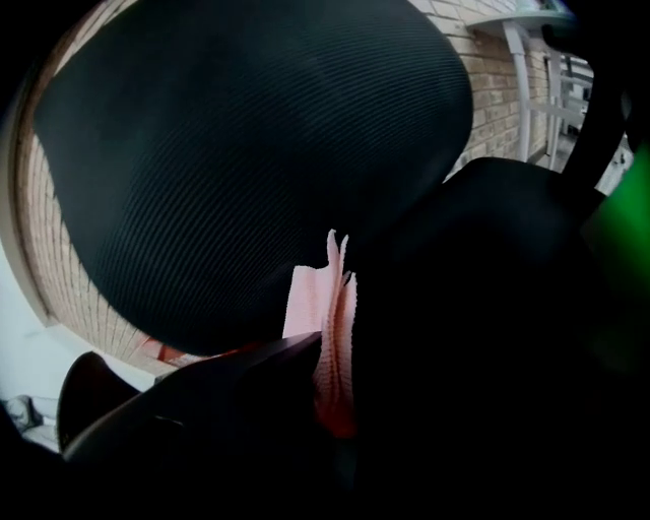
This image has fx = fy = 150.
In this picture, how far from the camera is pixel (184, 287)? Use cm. 8.7 centimetres
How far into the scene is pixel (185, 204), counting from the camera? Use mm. 70 millimetres
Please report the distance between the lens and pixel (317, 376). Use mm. 84 millimetres
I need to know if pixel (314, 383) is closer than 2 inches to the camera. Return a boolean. false
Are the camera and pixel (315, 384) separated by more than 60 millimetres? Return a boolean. true
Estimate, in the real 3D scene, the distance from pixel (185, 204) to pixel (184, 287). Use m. 0.060 metres
